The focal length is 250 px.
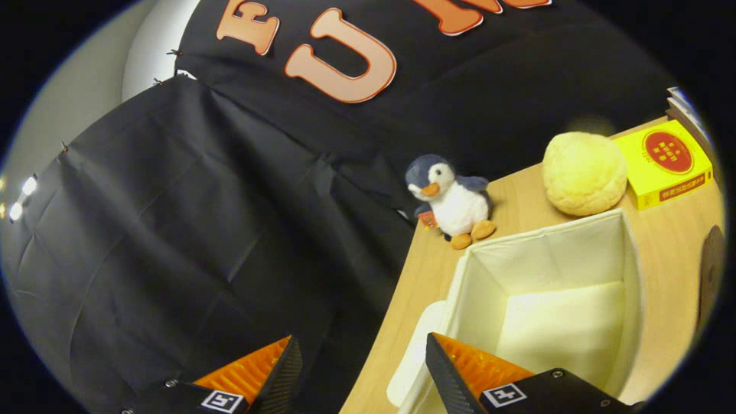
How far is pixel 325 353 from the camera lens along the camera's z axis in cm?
69.0

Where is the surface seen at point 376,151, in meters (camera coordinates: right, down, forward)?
(0.028, -0.218, 0.844)

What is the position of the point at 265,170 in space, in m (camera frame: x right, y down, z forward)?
(-0.371, -0.163, 0.862)

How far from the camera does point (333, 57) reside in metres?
0.58

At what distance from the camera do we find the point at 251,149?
2.836 feet

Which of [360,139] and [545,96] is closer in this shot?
[545,96]

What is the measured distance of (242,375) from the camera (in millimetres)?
76

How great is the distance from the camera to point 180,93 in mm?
796

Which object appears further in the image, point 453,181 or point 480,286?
point 453,181

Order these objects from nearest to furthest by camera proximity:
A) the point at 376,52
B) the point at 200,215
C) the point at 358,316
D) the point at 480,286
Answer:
the point at 480,286 → the point at 376,52 → the point at 200,215 → the point at 358,316

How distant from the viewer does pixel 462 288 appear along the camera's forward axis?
0.872 ft

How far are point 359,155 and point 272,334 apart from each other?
0.74m

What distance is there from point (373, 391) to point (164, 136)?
45.64 inches

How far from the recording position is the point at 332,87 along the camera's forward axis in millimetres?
679

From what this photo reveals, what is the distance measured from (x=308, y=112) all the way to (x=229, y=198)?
432 mm

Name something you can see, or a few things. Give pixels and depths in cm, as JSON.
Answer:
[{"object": "pale wooden worktop", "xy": [370, 402], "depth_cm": 32.3}, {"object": "cream fabric storage box", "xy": [552, 295], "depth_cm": 27.1}]

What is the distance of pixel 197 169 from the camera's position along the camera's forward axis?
2.447 feet

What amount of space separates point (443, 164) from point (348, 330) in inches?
27.33
